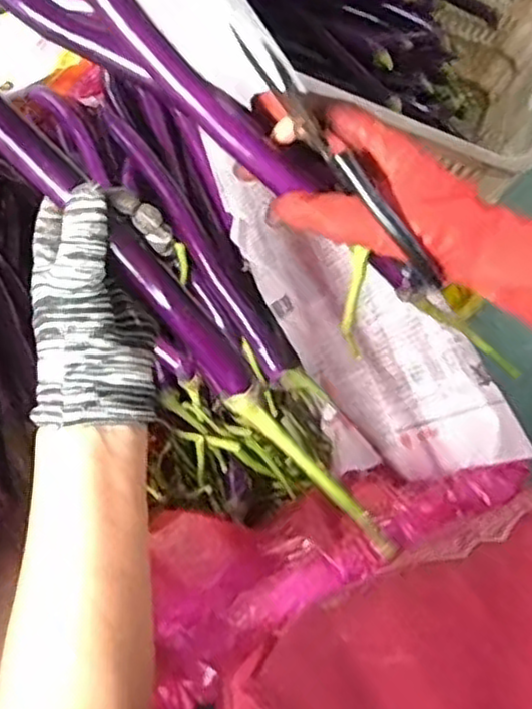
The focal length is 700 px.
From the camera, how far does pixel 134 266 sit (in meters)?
0.402

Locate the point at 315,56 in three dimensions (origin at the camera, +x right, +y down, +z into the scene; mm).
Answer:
(72, -420, 942)

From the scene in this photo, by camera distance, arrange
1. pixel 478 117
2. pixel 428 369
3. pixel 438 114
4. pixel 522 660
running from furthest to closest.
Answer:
1. pixel 478 117
2. pixel 438 114
3. pixel 428 369
4. pixel 522 660

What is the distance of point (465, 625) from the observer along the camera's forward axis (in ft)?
0.943

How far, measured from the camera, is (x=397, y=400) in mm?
550

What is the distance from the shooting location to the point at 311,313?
598 mm

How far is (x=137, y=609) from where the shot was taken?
383 mm

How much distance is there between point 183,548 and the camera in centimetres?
52.9

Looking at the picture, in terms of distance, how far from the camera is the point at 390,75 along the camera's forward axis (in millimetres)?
938

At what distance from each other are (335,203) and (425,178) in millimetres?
47

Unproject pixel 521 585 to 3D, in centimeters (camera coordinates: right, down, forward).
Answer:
(8.6, 7.4, 29.5)

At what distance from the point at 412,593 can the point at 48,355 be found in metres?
0.201

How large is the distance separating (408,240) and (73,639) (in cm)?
24.9

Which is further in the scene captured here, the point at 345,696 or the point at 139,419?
the point at 139,419

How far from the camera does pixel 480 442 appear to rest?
1.646 ft

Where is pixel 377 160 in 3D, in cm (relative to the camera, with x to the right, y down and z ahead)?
(5.8, -10.4, 37.1)

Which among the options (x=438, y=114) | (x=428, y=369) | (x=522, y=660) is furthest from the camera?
(x=438, y=114)

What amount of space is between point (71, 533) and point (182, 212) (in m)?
0.414

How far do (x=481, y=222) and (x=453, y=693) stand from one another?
0.684ft

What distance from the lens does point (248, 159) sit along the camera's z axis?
1.207 ft

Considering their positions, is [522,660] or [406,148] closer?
[522,660]

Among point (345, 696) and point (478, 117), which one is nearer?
point (345, 696)
